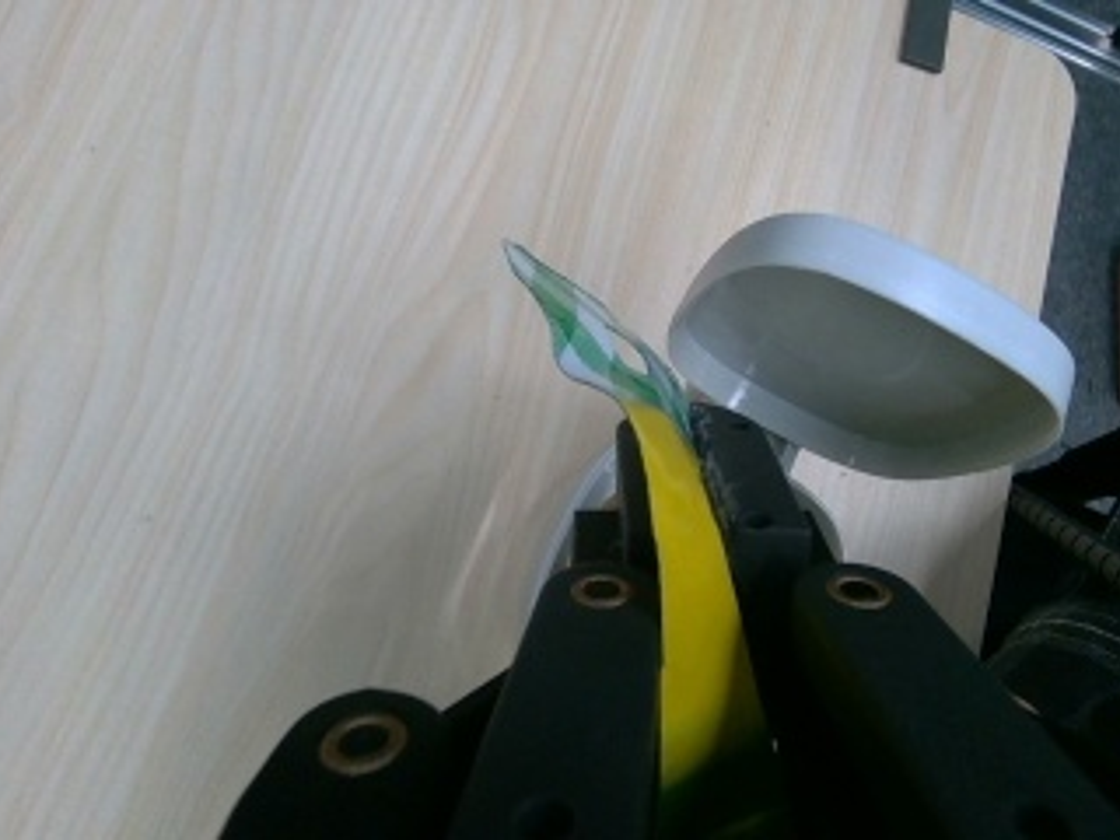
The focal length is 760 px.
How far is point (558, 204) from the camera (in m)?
0.309
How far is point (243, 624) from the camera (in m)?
0.263
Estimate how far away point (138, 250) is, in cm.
27.7
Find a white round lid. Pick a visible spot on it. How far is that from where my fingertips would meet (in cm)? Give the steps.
Where the fingertips would meet: at (681, 470), depth ≈ 11.4 cm
White round lid: at (841, 337), depth ≈ 16.1 cm
Forward = object depth - fingertip depth = 16.1 - 11.4 = 4.7 cm
Right of the fingertips ≈ 3.8 cm
Down from the fingertips ≈ -2.5 cm
Straight-line distance = sqrt(forward^2 + right^2 + down^2) = sqrt(4.7^2 + 3.8^2 + (-2.5)^2) = 6.5 cm
